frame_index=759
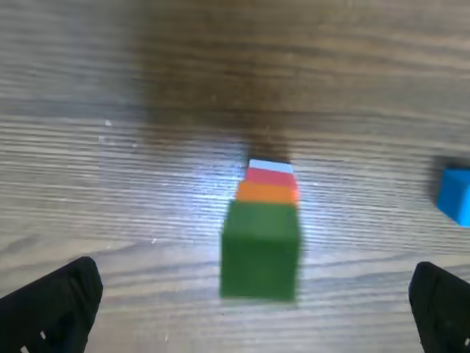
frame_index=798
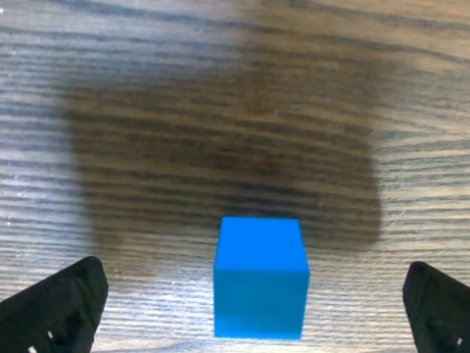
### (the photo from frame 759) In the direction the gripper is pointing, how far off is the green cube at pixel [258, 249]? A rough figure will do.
9 millimeters

